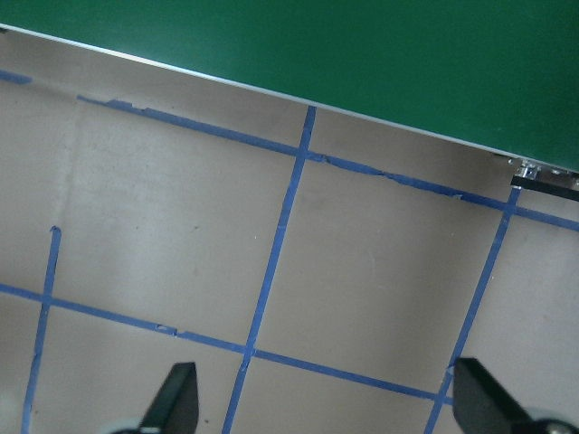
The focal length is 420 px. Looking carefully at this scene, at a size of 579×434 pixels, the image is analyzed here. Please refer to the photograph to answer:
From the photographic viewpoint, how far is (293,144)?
0.46 meters

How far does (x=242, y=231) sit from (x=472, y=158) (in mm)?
263

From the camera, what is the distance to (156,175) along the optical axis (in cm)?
46.4

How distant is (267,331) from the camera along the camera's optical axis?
0.49 metres

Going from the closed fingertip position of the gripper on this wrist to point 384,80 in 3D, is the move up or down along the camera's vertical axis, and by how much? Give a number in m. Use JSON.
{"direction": "up", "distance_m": 0.181}

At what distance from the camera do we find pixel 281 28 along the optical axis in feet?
1.21

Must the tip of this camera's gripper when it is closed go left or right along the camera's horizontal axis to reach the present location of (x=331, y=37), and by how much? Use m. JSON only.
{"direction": "right", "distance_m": 0.024}

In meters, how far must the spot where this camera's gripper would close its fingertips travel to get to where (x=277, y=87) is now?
0.28

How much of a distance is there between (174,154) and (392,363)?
0.35 metres

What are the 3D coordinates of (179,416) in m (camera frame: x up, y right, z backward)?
(-0.059, -0.033, -0.124)

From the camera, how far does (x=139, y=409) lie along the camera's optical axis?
0.51m

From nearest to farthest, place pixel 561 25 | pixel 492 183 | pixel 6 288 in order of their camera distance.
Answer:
1. pixel 561 25
2. pixel 492 183
3. pixel 6 288

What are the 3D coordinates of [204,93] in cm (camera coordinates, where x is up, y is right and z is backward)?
(13.3, -9.2, -44.8)

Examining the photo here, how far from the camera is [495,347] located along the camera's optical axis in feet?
1.61

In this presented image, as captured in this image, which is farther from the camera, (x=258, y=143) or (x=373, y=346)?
(x=373, y=346)

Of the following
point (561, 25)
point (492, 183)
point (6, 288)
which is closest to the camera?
point (561, 25)

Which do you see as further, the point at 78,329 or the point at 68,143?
the point at 78,329

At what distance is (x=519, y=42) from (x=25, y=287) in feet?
1.89

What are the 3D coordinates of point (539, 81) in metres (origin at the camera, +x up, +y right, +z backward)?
(0.121, 0.221, -0.372)

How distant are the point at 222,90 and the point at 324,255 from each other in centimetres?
21.1

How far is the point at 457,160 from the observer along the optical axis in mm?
454

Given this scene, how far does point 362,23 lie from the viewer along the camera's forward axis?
36.8 centimetres

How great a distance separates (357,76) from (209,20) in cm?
14.0

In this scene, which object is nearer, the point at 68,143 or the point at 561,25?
the point at 561,25

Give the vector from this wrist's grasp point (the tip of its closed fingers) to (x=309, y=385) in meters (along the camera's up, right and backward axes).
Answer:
(-0.143, 0.011, -0.342)

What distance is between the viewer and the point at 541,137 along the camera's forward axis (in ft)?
1.24

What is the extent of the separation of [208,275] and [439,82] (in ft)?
1.03
